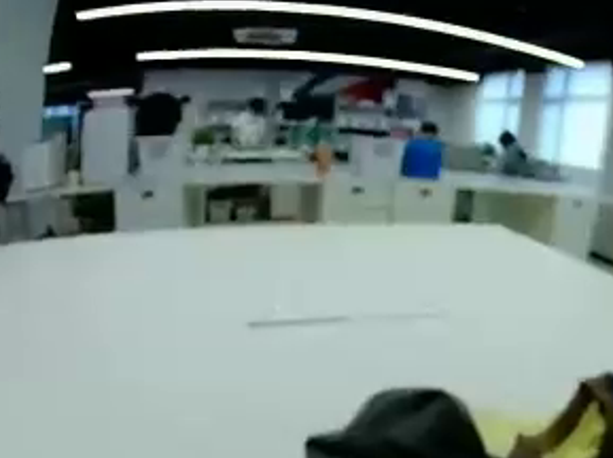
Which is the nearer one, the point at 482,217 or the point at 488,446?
the point at 488,446

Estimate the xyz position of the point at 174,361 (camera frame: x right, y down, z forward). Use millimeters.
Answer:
(-155, 137, 479)

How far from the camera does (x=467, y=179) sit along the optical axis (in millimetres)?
2973

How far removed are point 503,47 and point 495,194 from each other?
2.976 m

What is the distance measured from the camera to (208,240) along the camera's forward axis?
1036 millimetres

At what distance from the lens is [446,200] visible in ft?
8.510

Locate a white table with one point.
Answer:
(47, 399)

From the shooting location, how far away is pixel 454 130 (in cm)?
566.6

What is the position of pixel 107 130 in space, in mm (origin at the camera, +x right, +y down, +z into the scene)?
(-1123, -552, 2254)

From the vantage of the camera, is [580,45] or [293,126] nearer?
[580,45]

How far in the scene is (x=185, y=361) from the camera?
0.477m

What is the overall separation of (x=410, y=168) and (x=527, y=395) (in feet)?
7.990

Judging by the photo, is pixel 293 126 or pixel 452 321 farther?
pixel 293 126

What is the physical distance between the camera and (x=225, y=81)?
6.262 m

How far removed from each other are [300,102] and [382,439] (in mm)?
6085

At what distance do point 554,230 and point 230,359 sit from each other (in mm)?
2878

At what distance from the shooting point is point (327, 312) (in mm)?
608

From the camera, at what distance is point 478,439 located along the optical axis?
24.8 cm
